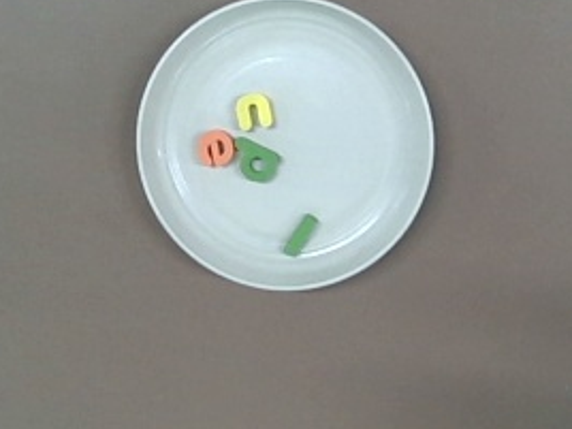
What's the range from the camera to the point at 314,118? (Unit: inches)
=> Looks like 22.4in.
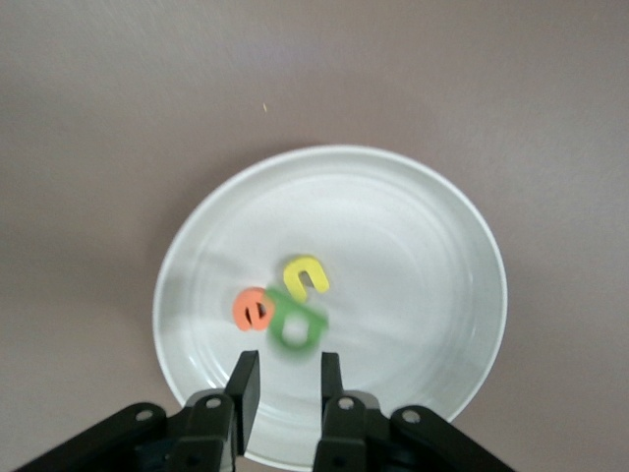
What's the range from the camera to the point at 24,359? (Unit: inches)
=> Looks like 8.9in.
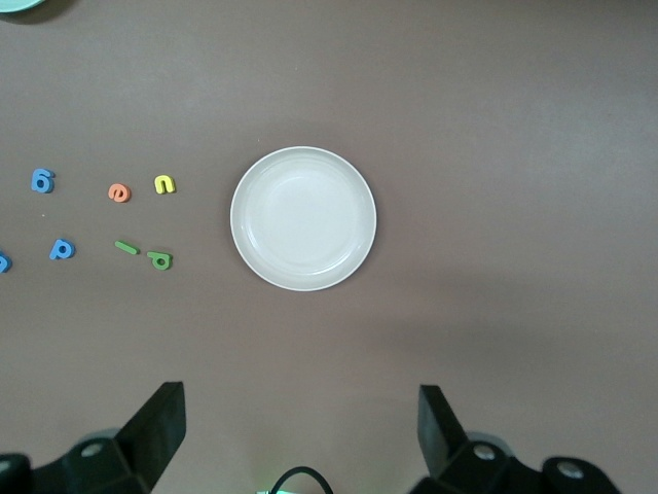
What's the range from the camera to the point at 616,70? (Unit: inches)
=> Looks like 20.7in.
